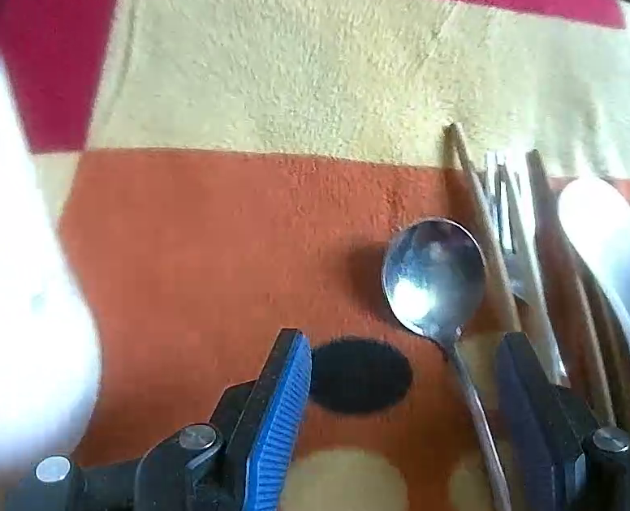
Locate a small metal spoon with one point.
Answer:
(433,273)

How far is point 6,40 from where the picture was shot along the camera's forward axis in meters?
0.194

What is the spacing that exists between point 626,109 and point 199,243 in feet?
0.705

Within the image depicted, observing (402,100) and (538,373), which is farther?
(402,100)

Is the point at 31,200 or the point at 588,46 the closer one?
the point at 31,200

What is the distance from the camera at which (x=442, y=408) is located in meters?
0.161

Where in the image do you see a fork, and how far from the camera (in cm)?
[509,203], 19.7 cm

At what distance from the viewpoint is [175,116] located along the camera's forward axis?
202 mm

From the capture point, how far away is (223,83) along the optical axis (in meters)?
0.203

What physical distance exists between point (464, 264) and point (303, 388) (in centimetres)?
8.3

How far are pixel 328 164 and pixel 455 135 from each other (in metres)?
0.059

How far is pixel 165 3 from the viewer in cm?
19.7

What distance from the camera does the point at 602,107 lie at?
212 mm

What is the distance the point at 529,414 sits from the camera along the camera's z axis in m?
0.086

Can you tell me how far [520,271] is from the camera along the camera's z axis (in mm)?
183

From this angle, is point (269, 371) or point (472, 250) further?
point (472, 250)

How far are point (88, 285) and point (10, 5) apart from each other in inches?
5.89

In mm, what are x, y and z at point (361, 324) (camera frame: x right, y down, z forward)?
(16, 24, 175)

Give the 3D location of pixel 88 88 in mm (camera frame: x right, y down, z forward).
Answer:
(-104, -71, 199)
